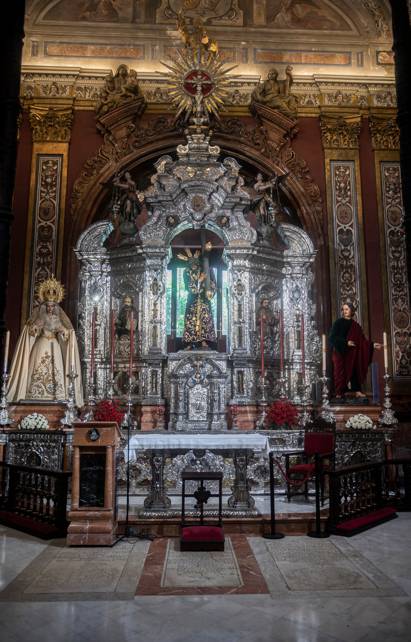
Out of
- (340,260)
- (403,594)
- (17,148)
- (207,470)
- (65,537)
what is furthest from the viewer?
(340,260)

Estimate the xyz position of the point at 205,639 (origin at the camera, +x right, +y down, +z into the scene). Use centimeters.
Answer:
(0, 220, 374)

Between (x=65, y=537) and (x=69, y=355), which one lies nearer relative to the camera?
(x=65, y=537)

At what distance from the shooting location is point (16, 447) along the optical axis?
28.7 ft

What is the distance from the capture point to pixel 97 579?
4.96m

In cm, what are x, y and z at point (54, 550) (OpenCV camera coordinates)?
(-165, 251, 595)

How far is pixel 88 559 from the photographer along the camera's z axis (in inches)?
220

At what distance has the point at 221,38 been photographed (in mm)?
13016

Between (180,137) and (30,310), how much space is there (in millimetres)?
5186

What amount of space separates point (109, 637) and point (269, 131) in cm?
1119

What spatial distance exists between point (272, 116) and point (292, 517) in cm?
896

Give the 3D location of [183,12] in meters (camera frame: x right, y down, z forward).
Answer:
(-0.52, -7.36, 12.96)

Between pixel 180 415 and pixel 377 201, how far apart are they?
6710 mm

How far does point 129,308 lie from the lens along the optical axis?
10.7 meters

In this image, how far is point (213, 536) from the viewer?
5957mm

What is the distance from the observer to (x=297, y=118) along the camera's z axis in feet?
41.4

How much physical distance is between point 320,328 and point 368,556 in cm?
644

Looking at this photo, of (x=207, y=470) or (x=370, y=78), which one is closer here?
(x=207, y=470)

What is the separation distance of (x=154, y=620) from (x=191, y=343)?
21.0 feet

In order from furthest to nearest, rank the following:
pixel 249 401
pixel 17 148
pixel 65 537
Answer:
pixel 249 401, pixel 65 537, pixel 17 148

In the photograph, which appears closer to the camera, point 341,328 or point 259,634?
point 259,634

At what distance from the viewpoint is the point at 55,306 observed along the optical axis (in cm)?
1028

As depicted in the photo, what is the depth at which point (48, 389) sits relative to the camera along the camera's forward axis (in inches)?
392
